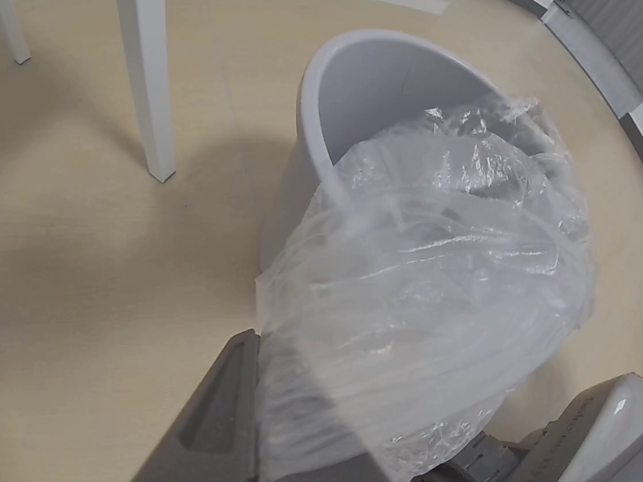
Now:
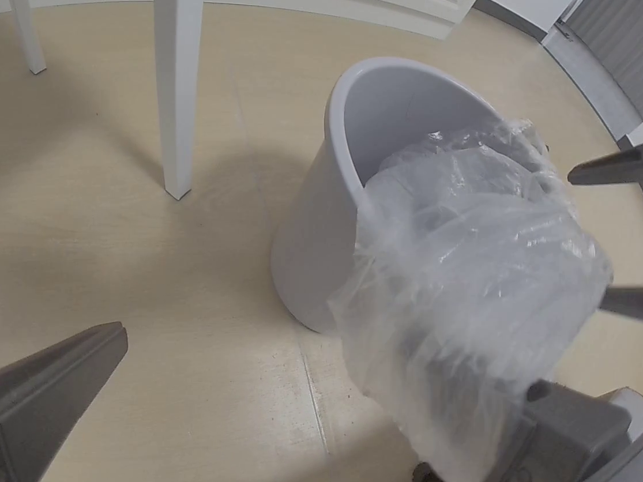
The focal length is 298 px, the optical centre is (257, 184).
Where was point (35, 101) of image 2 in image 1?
[20, 91]
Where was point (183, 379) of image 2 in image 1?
[171, 364]
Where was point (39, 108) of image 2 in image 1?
[24, 98]
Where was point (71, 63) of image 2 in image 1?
[56, 51]
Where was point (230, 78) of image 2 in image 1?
[217, 58]
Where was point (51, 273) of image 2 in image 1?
[38, 262]
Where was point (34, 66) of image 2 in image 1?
[18, 56]
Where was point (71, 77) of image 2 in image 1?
[55, 65]
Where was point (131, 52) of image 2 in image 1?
[115, 37]
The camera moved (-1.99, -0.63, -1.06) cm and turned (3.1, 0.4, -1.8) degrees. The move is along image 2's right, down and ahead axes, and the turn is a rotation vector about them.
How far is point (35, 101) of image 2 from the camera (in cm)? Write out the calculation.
In image 1: (20, 91)
Lens distortion: too large to triangulate
Estimated depth ≈ 41.6 cm
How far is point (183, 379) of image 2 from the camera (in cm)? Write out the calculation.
In image 1: (171, 364)
Lens distortion: too large to triangulate
Estimated depth ≈ 27.7 cm
